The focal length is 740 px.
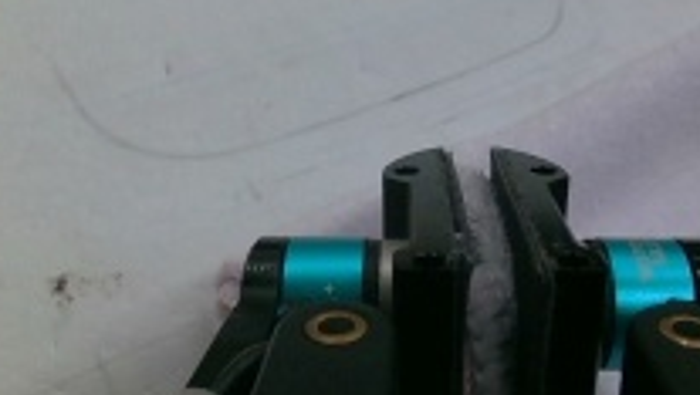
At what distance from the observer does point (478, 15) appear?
8.16 inches

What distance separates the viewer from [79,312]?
138 mm

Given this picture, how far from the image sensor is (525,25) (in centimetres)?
20.9

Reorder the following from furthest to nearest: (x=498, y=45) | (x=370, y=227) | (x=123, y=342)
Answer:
(x=498, y=45)
(x=370, y=227)
(x=123, y=342)

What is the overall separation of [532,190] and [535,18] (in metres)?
0.133

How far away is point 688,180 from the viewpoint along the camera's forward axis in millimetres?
174

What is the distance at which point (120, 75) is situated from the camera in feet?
0.561

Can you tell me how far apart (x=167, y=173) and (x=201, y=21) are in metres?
0.048

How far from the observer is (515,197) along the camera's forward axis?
0.092 metres

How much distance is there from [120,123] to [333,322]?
0.107 m

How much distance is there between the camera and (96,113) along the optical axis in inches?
6.45

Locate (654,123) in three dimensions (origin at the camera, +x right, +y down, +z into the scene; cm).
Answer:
(7.4, -1.8, 17.4)

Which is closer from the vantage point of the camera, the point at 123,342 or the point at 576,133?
the point at 123,342

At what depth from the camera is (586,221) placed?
0.165 metres

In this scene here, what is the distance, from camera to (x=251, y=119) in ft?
0.559

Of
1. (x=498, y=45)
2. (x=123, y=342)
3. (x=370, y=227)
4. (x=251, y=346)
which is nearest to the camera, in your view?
(x=251, y=346)

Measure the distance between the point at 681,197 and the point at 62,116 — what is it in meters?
0.143

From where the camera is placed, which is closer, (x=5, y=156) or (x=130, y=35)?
(x=5, y=156)

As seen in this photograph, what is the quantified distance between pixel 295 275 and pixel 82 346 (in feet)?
0.221

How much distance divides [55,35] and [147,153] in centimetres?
4.1

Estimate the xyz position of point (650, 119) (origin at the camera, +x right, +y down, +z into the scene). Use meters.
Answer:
(0.073, -0.019, 0.174)

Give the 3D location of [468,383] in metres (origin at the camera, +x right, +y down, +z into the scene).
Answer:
(0.014, 0.022, 0.088)
